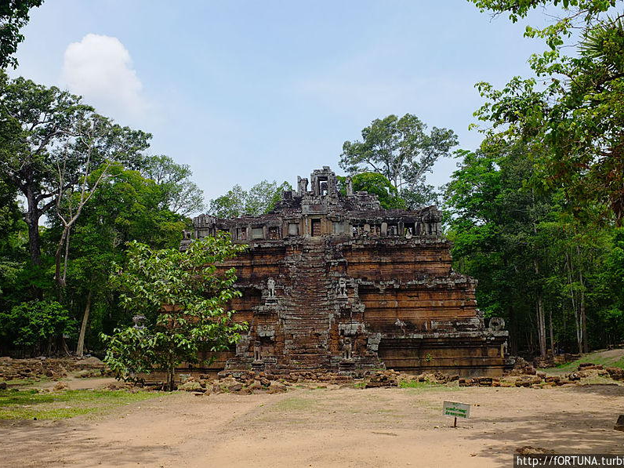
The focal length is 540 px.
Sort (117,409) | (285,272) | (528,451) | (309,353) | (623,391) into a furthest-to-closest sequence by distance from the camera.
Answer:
(285,272), (309,353), (623,391), (117,409), (528,451)

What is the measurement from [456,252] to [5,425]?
1141 inches

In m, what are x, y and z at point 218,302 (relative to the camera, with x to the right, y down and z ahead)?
(-3.24, 2.36, 18.52)

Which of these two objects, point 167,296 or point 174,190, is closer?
point 167,296

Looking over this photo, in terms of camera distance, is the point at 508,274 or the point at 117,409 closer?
the point at 117,409

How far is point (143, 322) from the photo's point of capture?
19.0m

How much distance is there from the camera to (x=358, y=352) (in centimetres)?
2113

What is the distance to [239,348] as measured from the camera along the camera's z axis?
2156 centimetres

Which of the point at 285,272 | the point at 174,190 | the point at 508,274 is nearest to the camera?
the point at 285,272

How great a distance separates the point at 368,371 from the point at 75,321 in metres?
21.1

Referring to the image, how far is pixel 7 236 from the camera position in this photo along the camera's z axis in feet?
102

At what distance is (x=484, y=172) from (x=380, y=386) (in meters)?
21.3

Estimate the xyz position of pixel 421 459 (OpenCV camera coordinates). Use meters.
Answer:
(1.46, 3.02, 7.20)

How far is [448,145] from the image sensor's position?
55683 mm

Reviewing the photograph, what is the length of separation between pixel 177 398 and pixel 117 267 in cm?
525

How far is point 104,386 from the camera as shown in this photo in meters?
20.9

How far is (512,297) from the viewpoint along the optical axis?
1336 inches

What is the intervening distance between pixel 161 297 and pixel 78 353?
22177mm

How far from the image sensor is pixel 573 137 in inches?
380

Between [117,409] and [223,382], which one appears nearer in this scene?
[117,409]

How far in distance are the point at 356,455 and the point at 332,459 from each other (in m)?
0.38

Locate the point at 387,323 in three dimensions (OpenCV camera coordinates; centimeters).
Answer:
(339, 401, 2412)

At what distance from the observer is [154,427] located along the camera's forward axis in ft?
35.1
